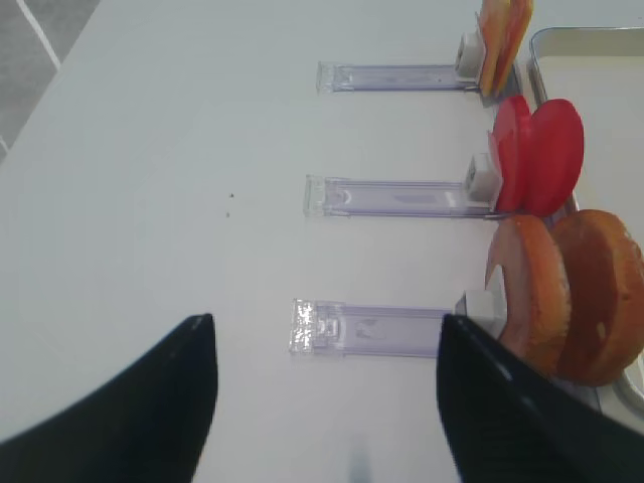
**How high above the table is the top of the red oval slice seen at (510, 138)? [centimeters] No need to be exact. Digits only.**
8

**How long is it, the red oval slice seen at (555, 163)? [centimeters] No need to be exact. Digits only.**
8

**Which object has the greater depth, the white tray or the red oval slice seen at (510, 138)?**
white tray

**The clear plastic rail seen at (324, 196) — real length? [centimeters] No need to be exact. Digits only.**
13

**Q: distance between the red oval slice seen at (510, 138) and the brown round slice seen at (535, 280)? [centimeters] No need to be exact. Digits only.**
13

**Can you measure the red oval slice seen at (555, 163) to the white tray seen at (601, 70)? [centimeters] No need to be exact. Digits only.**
22

